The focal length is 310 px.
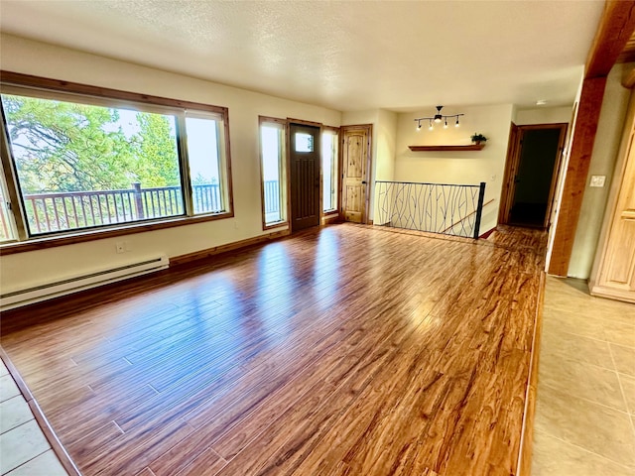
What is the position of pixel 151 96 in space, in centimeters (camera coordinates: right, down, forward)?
(-201, -171, 376)

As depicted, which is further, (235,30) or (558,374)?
(235,30)

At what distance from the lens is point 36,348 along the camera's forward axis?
2404 millimetres

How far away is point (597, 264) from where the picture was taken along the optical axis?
3289 millimetres

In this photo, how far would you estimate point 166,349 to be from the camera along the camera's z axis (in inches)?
94.3

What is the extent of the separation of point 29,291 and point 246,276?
212 centimetres

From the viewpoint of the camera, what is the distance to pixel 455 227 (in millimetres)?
7375

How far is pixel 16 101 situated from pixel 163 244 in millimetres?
1984

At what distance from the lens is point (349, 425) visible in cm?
170

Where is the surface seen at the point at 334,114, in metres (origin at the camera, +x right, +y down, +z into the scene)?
(0.38, -2.73, 6.86)

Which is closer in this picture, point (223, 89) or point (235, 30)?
point (235, 30)

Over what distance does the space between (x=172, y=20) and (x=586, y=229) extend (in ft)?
15.4

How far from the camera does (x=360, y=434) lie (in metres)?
1.64

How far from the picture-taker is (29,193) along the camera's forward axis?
310 cm

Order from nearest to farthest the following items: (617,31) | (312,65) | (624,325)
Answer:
(617,31), (624,325), (312,65)

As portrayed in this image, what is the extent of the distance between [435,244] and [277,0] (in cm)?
436

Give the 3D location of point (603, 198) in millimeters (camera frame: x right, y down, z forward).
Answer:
(3185, -436, 3447)

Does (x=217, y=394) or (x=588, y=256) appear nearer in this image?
(x=217, y=394)

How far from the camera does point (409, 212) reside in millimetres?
7824

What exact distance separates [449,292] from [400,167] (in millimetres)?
4817

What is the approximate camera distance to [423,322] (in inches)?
109

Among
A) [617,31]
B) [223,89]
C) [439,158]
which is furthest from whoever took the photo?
[439,158]

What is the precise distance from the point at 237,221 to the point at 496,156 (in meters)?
5.29
